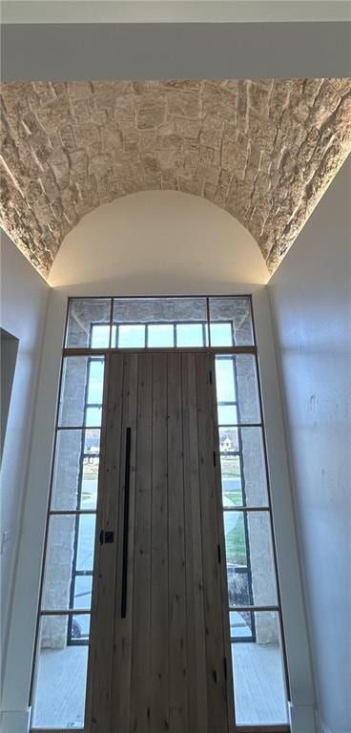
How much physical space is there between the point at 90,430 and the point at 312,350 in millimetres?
1601

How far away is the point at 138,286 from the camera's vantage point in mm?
2811

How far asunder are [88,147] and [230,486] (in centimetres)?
261

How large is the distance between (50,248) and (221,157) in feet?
4.93

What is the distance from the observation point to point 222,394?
2.60 metres

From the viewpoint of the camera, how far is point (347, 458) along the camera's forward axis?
1.52 meters

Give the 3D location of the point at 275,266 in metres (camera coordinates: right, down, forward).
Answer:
(0.77, -0.77, 2.67)

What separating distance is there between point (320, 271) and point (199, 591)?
2.00 m

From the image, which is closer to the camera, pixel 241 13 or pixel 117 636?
pixel 241 13

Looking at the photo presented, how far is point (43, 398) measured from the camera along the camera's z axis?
8.27 ft

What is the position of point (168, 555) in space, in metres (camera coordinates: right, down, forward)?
(-0.05, 1.20, 2.21)

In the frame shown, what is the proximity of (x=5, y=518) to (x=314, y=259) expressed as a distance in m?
2.30

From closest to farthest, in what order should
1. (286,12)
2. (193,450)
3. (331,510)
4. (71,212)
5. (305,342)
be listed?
1. (286,12)
2. (331,510)
3. (305,342)
4. (193,450)
5. (71,212)

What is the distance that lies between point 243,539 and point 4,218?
2568mm

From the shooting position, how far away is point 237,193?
2.80 meters

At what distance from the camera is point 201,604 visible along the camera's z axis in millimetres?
2127

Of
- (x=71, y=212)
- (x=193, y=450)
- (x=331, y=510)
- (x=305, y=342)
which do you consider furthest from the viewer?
(x=71, y=212)

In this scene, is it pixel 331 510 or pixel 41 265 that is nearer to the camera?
pixel 331 510

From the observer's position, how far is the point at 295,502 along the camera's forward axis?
224 cm

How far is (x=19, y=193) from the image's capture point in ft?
7.49

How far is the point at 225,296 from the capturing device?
2.80 metres

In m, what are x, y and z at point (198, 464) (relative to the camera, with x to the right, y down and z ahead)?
(0.16, 0.67, 2.38)

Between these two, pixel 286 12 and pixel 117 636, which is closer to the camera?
pixel 286 12
